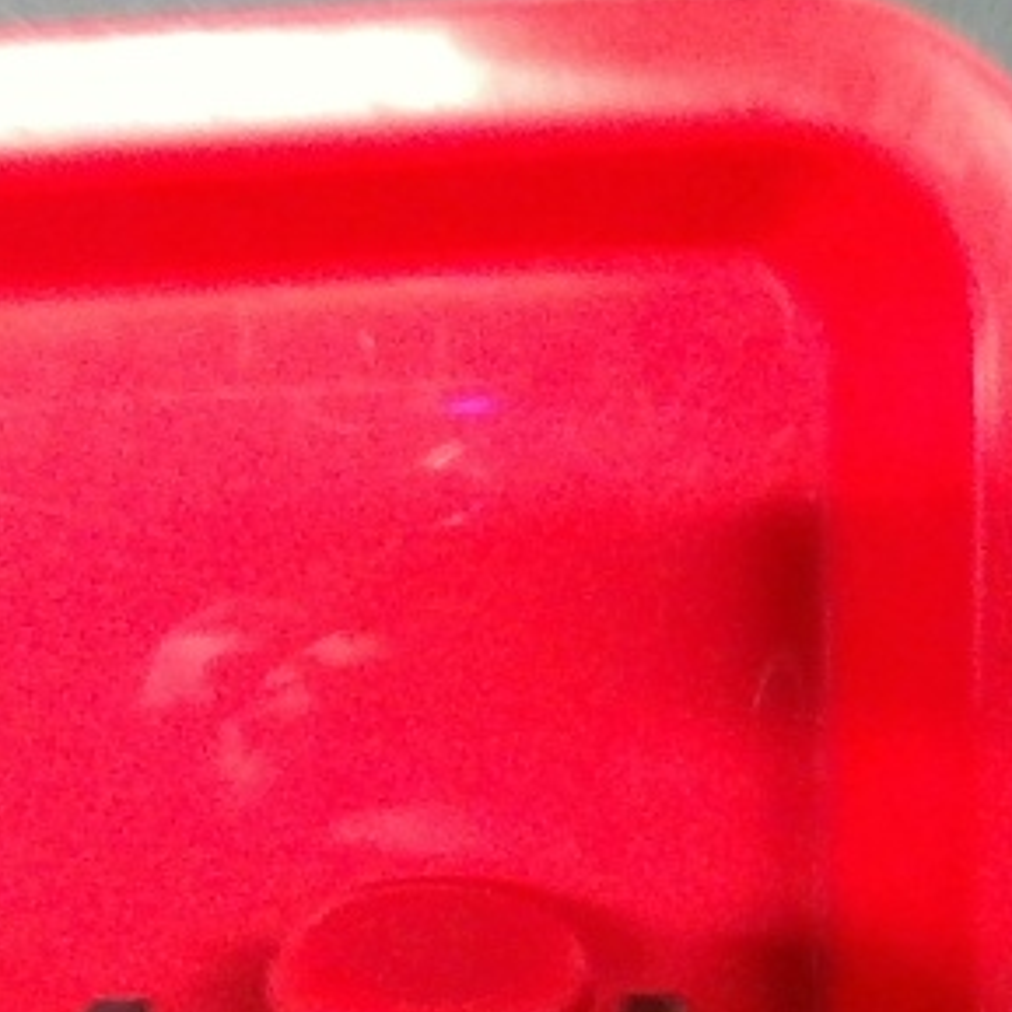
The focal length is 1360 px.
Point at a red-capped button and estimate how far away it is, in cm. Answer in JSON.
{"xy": [432, 985], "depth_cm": 15.6}
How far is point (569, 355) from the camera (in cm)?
16.7
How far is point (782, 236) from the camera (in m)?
0.154
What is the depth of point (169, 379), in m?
0.169
